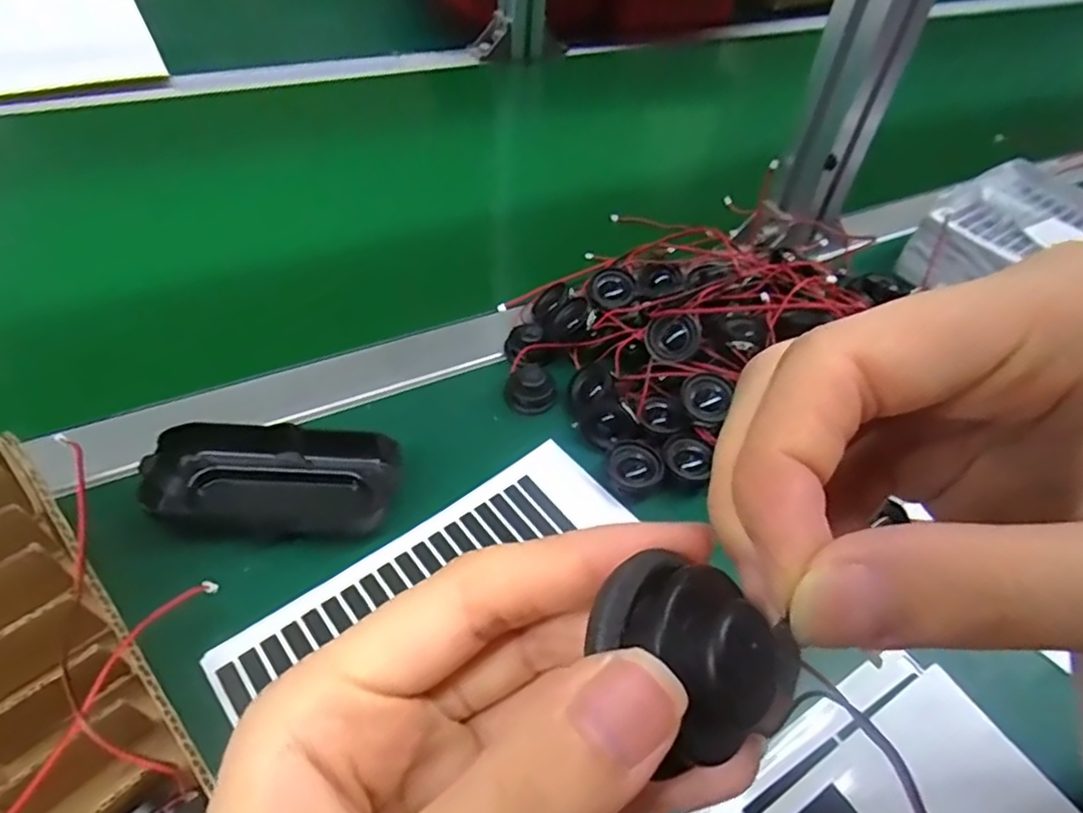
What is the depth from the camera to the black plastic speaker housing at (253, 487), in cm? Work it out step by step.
Edges: (140, 479), (399, 479)
Physical size across the view ≈ 12.5 cm
Apparent size = 399 - 140 = 259 px
Focal length ≈ 650 px
Depth = focal length × physical size / apparent size = 650 × 12.5 / 259 = 31.4 cm
